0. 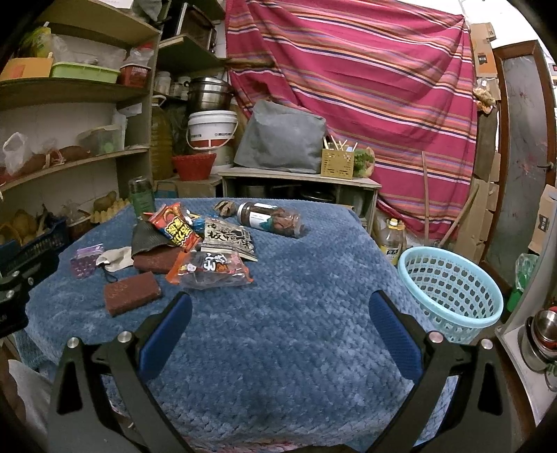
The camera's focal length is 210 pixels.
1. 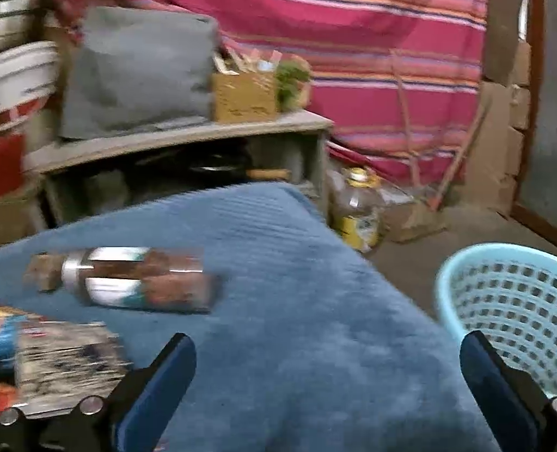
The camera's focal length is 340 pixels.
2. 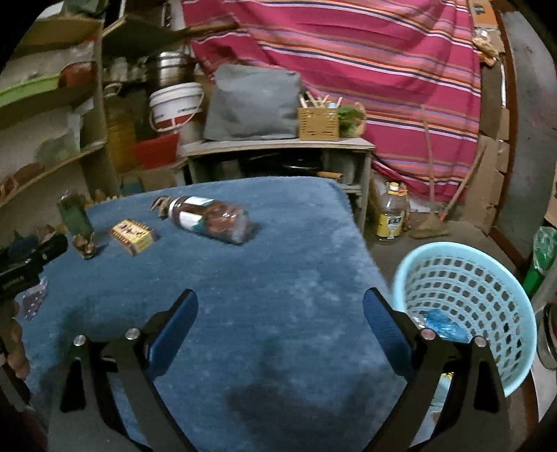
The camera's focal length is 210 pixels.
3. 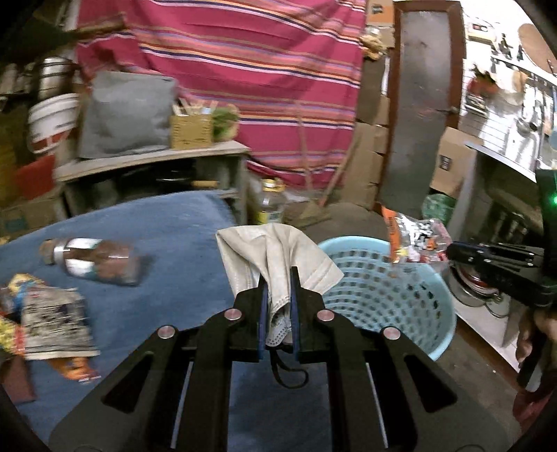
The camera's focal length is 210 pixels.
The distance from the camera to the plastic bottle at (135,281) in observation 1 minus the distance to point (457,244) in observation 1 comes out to -100.0 cm.
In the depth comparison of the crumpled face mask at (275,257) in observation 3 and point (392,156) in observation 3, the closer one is the crumpled face mask at (275,257) in observation 3.
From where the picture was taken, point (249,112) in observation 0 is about 122.8 cm away.
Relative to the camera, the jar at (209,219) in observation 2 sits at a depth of 29.9 cm.
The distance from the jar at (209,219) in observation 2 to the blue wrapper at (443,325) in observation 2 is 43.3 cm.
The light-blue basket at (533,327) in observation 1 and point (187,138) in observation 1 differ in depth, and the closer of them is the light-blue basket at (533,327) in observation 1.
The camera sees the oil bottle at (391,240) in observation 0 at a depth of 115.3 cm.
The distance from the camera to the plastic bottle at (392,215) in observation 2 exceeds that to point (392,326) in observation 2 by 93.0 cm.
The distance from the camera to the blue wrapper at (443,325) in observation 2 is 26.8 cm.
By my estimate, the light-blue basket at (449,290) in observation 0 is 37.5 cm from the camera.
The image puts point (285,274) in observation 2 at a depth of 24.3 cm.
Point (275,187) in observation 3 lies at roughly 110.9 cm from the camera.
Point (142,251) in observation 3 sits 27.7 cm from the camera.
